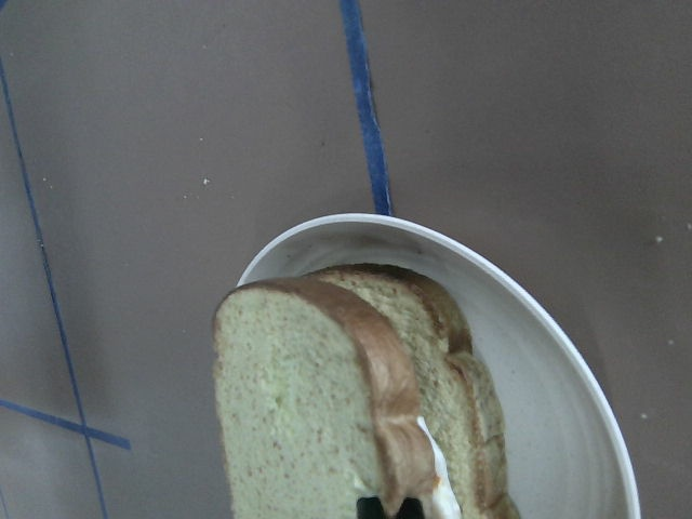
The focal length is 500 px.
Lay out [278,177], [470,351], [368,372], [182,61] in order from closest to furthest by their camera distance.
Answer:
[368,372] < [470,351] < [278,177] < [182,61]

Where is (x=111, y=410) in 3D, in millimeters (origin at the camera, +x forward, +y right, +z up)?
(446, -210, -136)

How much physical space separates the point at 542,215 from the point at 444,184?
40mm

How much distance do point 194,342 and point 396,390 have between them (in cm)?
22.7

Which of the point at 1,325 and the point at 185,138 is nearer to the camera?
the point at 185,138

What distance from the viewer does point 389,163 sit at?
215mm

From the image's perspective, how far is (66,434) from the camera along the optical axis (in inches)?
20.79

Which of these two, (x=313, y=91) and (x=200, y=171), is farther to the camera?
(x=200, y=171)

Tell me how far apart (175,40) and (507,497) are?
0.292 m

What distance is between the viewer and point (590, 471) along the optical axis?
17.9cm

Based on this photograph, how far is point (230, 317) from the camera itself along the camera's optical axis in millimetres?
176

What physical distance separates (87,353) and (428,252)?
384 millimetres

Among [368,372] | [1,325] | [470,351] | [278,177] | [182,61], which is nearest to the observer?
[368,372]

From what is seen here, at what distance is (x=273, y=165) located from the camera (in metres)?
0.260

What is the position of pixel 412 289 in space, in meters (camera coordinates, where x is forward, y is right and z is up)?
(0.191, 0.025, -0.012)

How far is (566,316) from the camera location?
18.0cm

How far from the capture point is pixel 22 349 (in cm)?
57.3

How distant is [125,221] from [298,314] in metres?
0.263

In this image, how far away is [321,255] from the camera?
0.755 feet

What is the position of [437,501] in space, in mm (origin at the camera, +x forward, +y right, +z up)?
(157, 28, -76)

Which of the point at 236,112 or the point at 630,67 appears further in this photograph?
the point at 236,112

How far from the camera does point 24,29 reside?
419 mm
